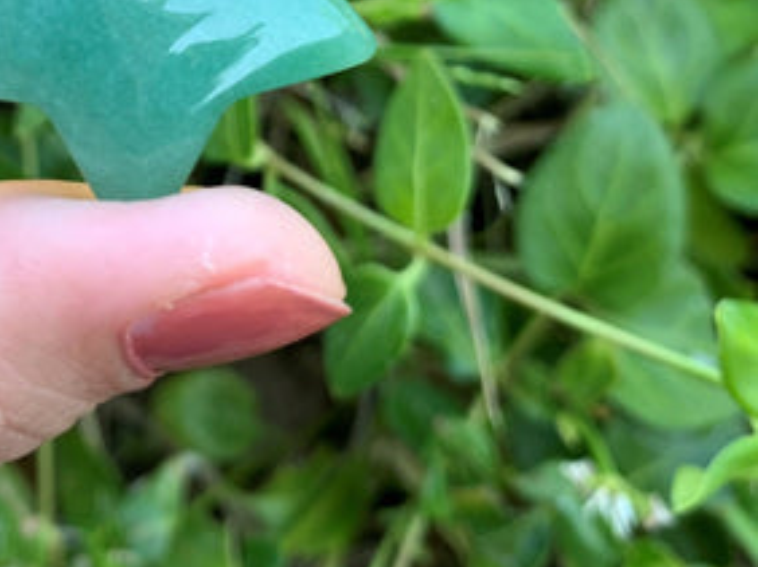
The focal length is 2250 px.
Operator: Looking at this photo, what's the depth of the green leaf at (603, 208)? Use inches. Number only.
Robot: 8.3
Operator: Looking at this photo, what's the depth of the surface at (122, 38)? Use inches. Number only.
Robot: 6.4
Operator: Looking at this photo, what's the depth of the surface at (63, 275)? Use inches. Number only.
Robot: 6.3
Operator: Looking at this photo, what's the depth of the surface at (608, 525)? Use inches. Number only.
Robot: 7.9
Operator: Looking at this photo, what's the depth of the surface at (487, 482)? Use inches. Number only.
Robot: 8.6
